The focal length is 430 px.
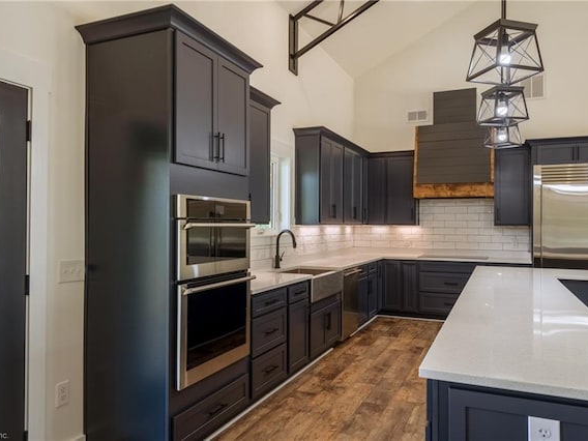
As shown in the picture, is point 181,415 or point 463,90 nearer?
point 181,415

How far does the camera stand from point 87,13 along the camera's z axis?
8.07ft

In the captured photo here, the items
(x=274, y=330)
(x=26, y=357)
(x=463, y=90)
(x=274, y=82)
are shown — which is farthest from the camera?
(x=463, y=90)

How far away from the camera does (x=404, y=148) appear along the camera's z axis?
655cm

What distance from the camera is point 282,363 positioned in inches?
134

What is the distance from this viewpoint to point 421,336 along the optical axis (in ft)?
16.4

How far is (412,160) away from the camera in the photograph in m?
6.24

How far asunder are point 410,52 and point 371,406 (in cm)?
534

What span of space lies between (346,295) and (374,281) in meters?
1.10

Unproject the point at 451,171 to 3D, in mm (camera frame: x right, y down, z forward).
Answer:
(2157, -671, 5774)

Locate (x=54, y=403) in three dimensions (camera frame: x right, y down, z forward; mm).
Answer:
(-1300, 992, 2344)

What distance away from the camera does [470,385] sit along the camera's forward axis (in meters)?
1.29

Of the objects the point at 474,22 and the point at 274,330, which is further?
the point at 474,22

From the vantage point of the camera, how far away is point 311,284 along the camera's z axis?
12.5 feet

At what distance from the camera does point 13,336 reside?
2158mm

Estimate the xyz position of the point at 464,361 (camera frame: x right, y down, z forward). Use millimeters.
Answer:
(555, 460, 1376)

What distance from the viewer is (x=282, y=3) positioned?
4653mm

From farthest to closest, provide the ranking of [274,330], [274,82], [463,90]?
[463,90]
[274,82]
[274,330]

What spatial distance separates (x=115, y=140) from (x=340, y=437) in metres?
2.23

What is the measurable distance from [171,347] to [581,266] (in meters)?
4.82

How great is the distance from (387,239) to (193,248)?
4.82 meters

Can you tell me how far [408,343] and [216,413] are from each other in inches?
108

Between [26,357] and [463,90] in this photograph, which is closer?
[26,357]
